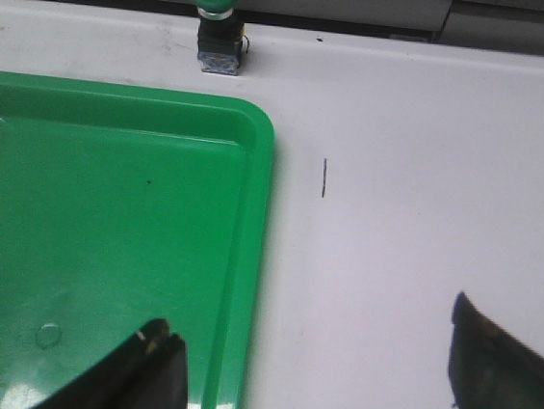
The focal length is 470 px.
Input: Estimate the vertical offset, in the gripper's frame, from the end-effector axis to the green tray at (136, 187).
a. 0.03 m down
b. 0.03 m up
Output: a. 0.03 m down
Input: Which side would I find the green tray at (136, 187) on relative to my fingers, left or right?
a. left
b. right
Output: a. left
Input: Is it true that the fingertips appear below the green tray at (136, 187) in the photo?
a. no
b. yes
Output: b. yes
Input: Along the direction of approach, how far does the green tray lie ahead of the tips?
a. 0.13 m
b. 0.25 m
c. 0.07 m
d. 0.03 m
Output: b. 0.25 m
